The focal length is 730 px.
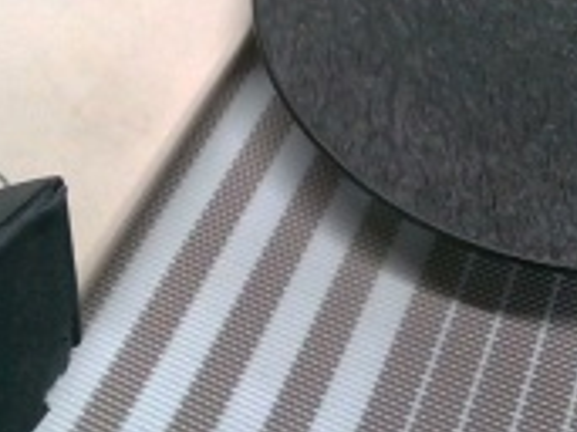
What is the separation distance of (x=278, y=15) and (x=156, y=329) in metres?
0.103

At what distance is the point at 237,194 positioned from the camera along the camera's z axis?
227mm

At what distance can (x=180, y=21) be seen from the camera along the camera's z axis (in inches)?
10.16

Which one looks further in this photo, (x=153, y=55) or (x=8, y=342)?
(x=153, y=55)

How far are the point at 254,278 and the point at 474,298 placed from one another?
6.3cm

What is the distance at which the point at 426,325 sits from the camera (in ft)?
0.669

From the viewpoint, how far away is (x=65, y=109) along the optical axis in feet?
0.800

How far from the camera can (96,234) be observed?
0.731 ft

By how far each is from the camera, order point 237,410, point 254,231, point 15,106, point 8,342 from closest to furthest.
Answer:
point 8,342 < point 237,410 < point 254,231 < point 15,106

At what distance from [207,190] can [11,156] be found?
6.3 centimetres

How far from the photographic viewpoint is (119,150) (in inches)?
9.26

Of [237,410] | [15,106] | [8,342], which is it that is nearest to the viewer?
[8,342]

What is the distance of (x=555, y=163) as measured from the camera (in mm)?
211

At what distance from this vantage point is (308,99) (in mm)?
218

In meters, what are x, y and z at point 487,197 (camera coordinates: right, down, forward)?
(0.056, -0.005, 0.203)

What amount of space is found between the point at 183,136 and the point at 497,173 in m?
0.097

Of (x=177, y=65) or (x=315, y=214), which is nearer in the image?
(x=315, y=214)

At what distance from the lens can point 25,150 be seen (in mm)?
237

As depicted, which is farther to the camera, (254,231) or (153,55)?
(153,55)

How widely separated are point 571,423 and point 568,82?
106 millimetres

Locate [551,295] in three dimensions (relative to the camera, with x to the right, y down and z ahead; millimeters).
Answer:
(75, 23, 205)

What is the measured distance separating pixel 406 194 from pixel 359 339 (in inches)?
1.66

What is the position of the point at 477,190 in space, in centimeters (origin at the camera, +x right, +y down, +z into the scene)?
(5.4, -0.7, 20.5)
